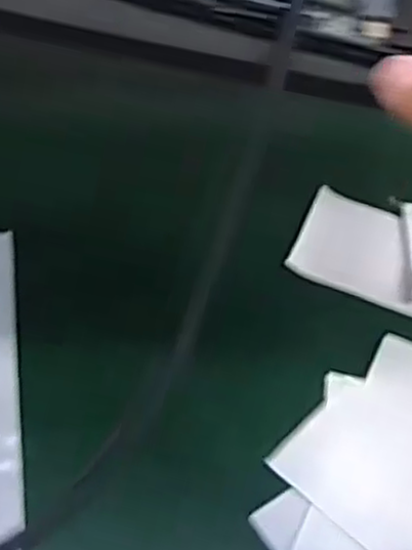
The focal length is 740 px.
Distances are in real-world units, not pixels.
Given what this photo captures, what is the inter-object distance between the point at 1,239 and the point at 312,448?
0.21 m

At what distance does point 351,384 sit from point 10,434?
0.17m

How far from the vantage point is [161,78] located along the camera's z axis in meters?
0.48

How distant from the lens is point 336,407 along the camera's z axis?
375 millimetres

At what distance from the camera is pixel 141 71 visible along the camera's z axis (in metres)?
0.47

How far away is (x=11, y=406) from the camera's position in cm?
35.1

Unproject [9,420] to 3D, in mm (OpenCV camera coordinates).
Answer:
(-95, 71, 346)

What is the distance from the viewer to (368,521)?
339 mm

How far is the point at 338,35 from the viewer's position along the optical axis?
244 millimetres

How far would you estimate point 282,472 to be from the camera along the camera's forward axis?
0.35m

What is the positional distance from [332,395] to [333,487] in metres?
0.05

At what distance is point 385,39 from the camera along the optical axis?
9.63 inches

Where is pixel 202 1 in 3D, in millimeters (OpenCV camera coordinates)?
(-2, -85, 239)

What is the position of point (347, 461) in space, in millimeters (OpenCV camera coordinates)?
(67, 90, 357)

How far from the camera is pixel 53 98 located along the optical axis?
45.5 cm
